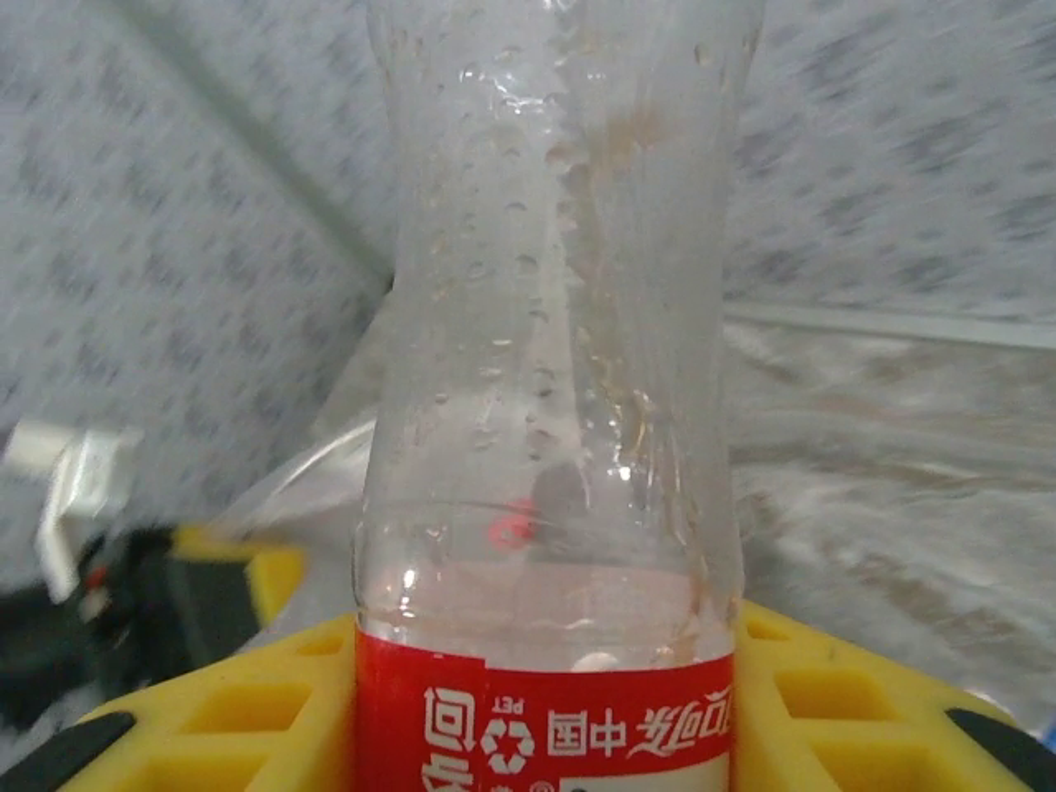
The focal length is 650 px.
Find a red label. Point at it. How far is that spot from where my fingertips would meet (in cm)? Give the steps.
Where the fingertips would meet: pixel (537, 640), depth ≈ 9.3 cm
Red label: pixel (452, 725), depth ≈ 5.9 cm
Forward = object depth − fingertip depth = 5.9 − 9.3 = -3.4 cm
Right of the fingertips ≈ -0.8 cm
Down from the fingertips ≈ -0.5 cm
Total distance = √(forward² + right² + down²) = √((-3.4)² + (-0.8)² + (-0.5)²) = 3.5 cm
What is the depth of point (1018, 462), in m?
0.450
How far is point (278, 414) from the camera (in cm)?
82.8
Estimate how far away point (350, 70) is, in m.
0.582
